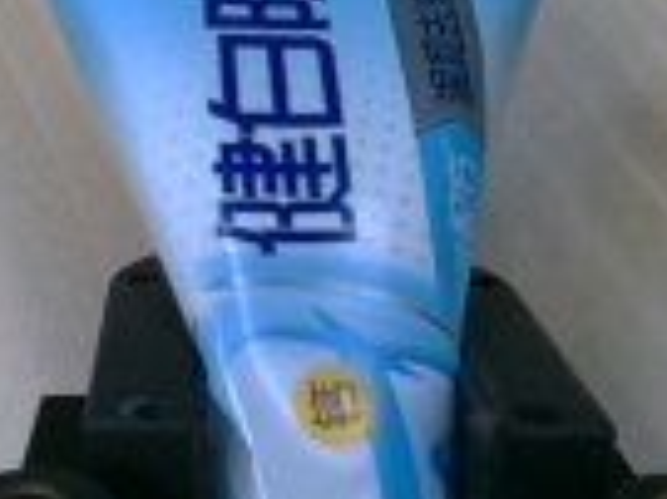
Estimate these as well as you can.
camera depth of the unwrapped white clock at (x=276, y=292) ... not in view
